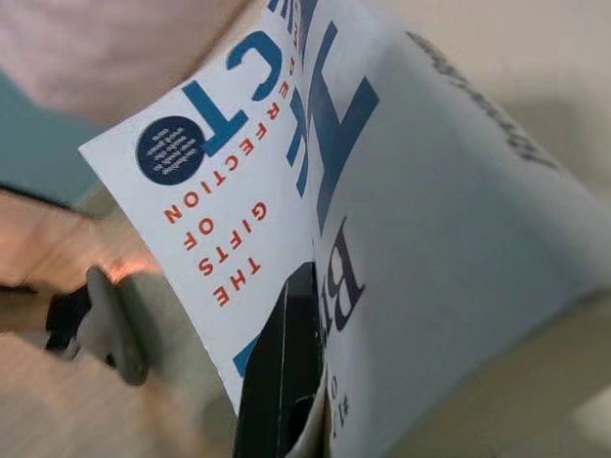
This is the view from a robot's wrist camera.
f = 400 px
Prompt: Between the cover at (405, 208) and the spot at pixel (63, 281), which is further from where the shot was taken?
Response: The spot at pixel (63, 281) is the farther one.

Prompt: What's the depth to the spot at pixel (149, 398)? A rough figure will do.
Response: Roughly 72 centimeters from the viewpoint.

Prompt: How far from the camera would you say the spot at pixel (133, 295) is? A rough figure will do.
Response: The camera is 79 centimeters from the spot at pixel (133, 295).

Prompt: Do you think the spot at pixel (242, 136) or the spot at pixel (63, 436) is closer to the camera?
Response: Pretty sure it's the spot at pixel (242, 136).

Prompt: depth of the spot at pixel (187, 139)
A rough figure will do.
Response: About 14 centimeters.

